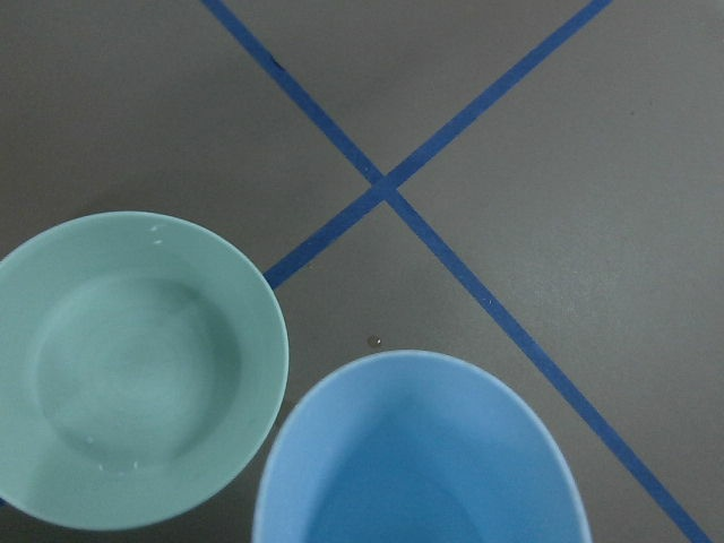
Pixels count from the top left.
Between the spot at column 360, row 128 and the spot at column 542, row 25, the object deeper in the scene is the spot at column 542, row 25.
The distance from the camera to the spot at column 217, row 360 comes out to 24 cm.
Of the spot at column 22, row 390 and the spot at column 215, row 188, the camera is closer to the spot at column 22, row 390.
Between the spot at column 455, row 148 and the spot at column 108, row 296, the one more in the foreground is the spot at column 108, row 296.
